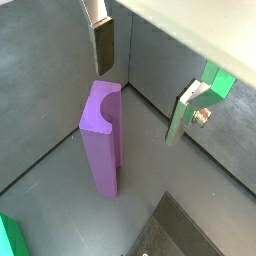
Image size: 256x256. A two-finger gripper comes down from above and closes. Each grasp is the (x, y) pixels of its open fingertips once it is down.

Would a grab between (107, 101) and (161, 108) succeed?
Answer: No

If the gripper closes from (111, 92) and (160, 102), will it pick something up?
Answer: No

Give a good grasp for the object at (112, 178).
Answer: [[78, 152], [124, 102]]

